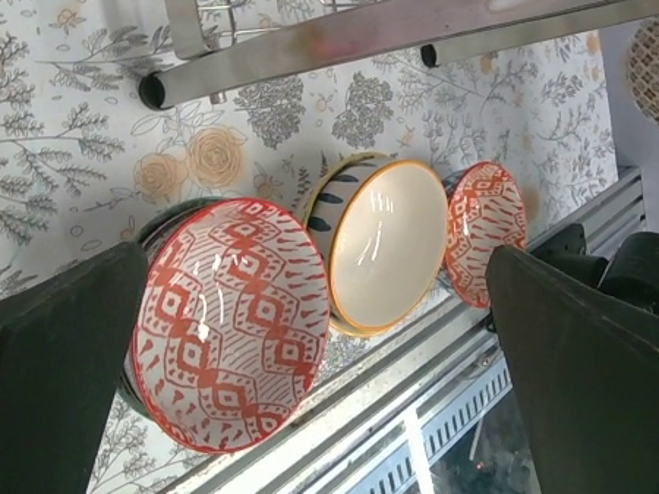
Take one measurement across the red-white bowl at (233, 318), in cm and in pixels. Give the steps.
Physical span ≈ 11.6 cm
Edge pixels: (202, 450), (264, 201)
Span in pixels = √((264 − 202)² + (450 − 201)²) = 257 px
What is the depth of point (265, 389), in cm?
30.1
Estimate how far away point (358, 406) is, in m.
0.445
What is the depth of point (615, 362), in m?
0.084
